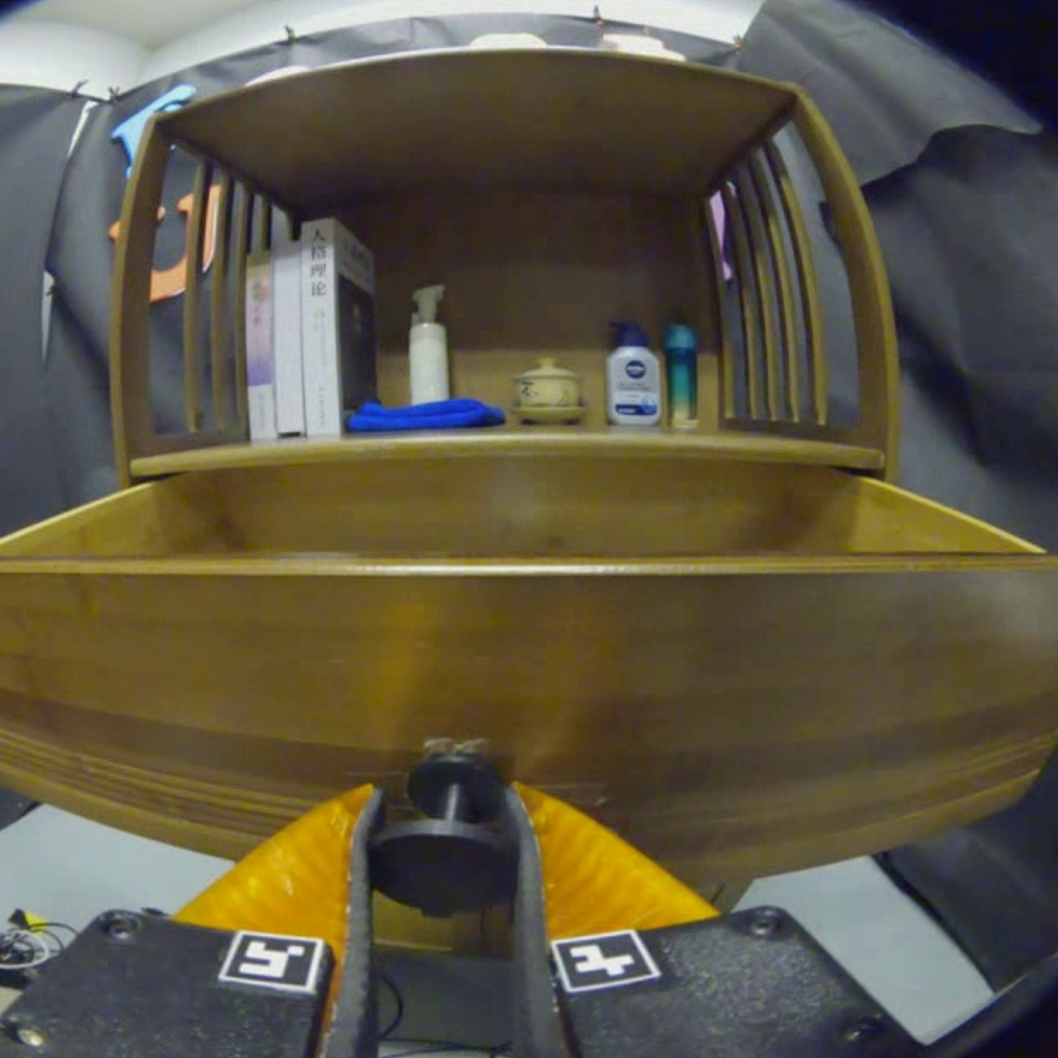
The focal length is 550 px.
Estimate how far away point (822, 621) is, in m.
0.134
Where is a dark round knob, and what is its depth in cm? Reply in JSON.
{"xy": [443, 839], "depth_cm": 10.8}
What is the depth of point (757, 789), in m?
0.157
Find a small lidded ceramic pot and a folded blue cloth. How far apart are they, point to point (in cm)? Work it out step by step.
Small lidded ceramic pot: pixel (549, 393), depth: about 57.8 cm
Folded blue cloth: pixel (422, 414), depth: about 54.8 cm
Offset across the image: about 14.4 cm
Depth offset = 57.8 - 54.8 = 3.0 cm
Straight-line distance = sqrt(offset across the image^2 + depth offset^2) = sqrt(14.4^2 + 3.0^2) = 14.7 cm
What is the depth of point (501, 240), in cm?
57.4
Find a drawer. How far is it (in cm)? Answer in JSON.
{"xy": [506, 685], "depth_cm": 14.9}
